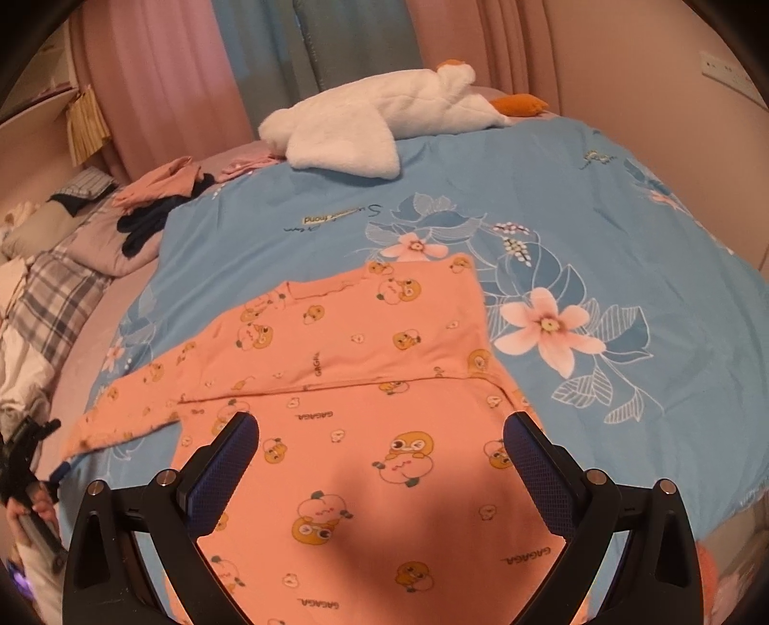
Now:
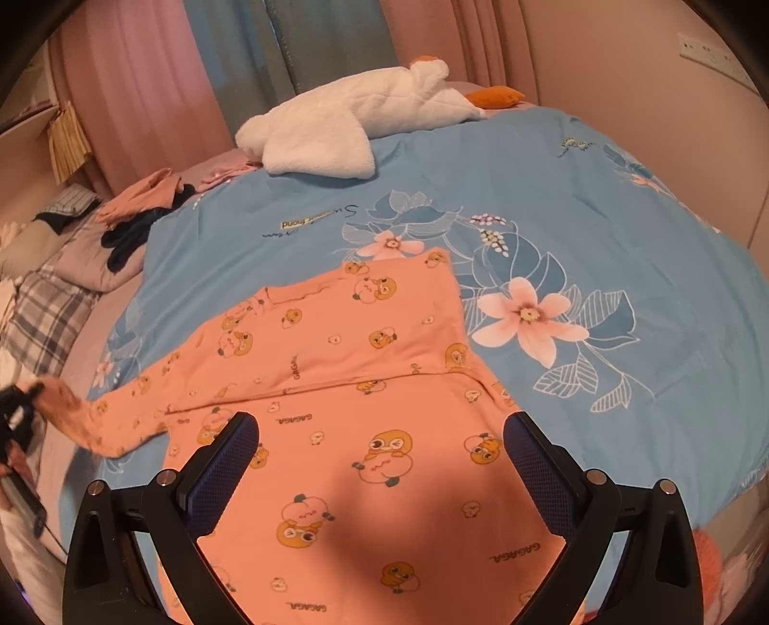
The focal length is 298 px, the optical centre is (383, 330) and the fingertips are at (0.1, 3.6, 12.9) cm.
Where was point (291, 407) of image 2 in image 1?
[312, 403]
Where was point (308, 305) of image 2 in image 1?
[330, 302]
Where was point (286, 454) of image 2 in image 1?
[304, 450]
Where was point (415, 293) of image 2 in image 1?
[439, 296]
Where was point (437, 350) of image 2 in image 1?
[460, 355]
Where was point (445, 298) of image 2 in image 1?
[470, 304]
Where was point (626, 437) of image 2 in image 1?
[636, 449]
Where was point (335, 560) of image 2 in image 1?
[349, 558]
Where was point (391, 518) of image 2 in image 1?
[408, 518]
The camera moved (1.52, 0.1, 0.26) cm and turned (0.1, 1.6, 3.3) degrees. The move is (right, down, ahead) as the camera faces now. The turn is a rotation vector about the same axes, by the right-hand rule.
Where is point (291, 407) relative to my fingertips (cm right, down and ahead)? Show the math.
In image 1: (312, 403)
Lens distortion: too large to triangulate
Depth by eye ≈ 25.4 cm
Right of the camera ≈ -8.3 cm
Down from the camera ≈ 7.0 cm
Offset = (right, down, depth) − fingertips = (-8.3, 7.0, 25.4) − (0.1, 3.6, 12.9) = (-8.4, 3.4, 12.5) cm
Would the fingertips close on that exact spot? no
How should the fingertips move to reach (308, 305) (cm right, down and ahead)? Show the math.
In image 1: (330, 302)
Lens distortion: too large to triangulate
Depth by eye ≈ 33.2 cm
Right of the camera ≈ -8.6 cm
Down from the camera ≈ -2.8 cm
Offset = (right, down, depth) − fingertips = (-8.6, -2.8, 33.2) − (0.1, 3.6, 12.9) = (-8.7, -6.4, 20.3) cm
Would the fingertips close on that exact spot? no
